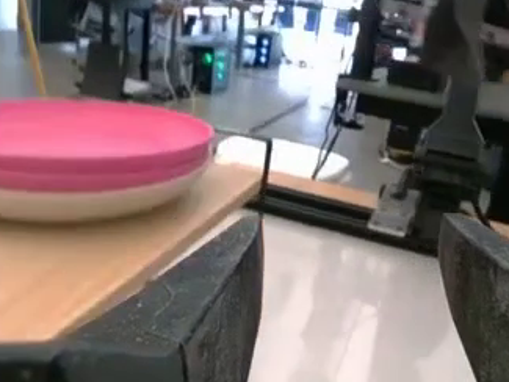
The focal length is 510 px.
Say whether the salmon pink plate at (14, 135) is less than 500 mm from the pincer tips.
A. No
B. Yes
B
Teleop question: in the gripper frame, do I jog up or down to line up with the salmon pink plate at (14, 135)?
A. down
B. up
A
